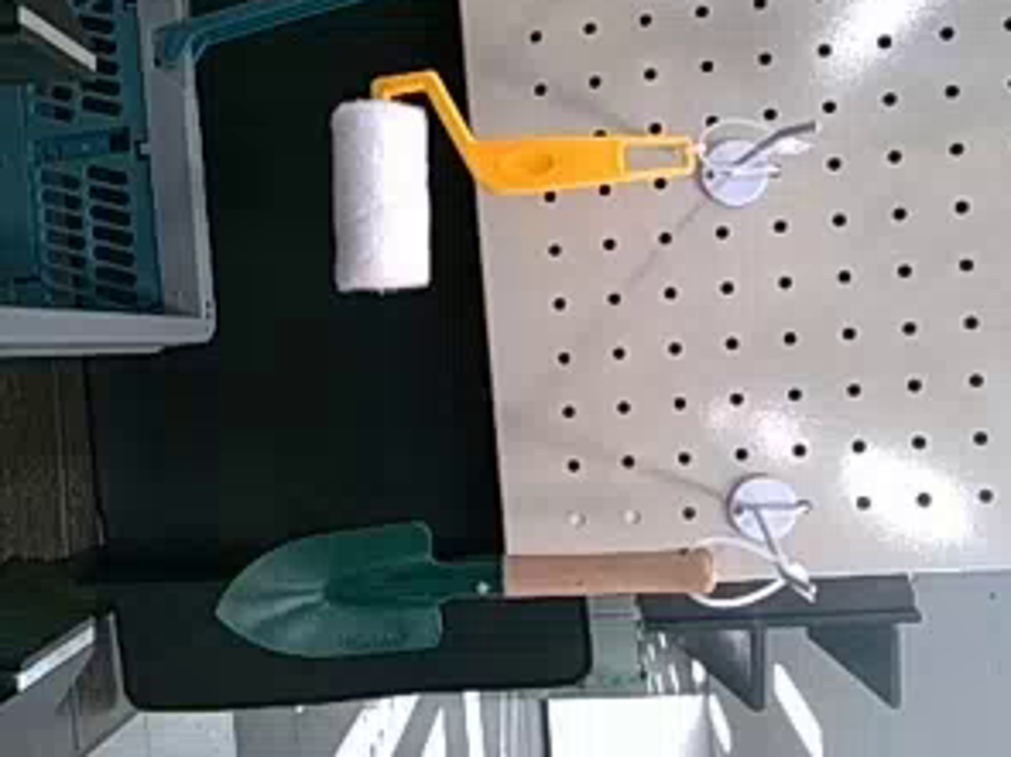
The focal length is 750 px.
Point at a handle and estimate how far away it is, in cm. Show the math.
Pixel: (652, 573)
Edges: (505, 575), (710, 571)
Apparent size = √((710 - 505)² + (575 - 571)²) = 205 px
Physical size ≈ 8.6 cm
Distance = focal length × physical size / apparent size = 750 × 8.6 / 205 = 31.5 cm
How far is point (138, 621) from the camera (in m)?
0.45
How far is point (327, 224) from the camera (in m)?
0.44
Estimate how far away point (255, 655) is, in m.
0.45
